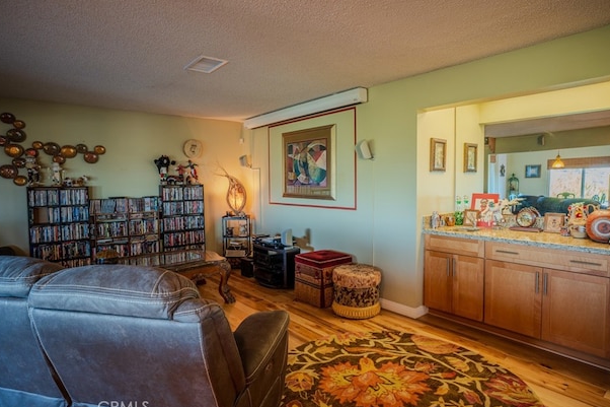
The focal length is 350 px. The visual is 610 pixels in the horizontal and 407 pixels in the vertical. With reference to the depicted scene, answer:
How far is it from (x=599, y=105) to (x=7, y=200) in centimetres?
615

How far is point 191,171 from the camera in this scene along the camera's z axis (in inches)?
209

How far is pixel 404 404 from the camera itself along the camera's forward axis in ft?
7.01

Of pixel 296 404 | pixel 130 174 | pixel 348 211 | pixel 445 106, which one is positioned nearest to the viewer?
pixel 296 404

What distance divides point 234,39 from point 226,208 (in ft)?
12.1

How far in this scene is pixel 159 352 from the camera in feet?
3.88

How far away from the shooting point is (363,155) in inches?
148

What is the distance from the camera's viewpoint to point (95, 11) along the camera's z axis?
6.67 feet

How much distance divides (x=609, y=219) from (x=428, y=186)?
55.5 inches

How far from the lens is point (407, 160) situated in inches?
135

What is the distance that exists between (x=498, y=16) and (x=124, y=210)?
462 cm

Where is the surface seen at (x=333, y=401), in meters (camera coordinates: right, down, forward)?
(0.18, 1.22, 2.17)

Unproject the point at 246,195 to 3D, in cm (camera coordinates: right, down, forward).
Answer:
(-98, -14, 588)

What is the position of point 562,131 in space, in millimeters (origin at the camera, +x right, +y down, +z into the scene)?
(2473, -691, 3322)

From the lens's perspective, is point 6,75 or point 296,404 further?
point 6,75

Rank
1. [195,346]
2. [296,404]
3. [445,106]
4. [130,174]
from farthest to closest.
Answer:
[130,174], [445,106], [296,404], [195,346]

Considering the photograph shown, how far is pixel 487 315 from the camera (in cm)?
303

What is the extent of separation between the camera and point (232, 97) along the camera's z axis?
13.6ft

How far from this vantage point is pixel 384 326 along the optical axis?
10.8 ft

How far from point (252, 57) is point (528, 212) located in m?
2.88

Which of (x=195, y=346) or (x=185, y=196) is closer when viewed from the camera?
(x=195, y=346)

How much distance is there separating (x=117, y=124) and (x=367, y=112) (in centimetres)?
338

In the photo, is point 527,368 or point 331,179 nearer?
point 527,368
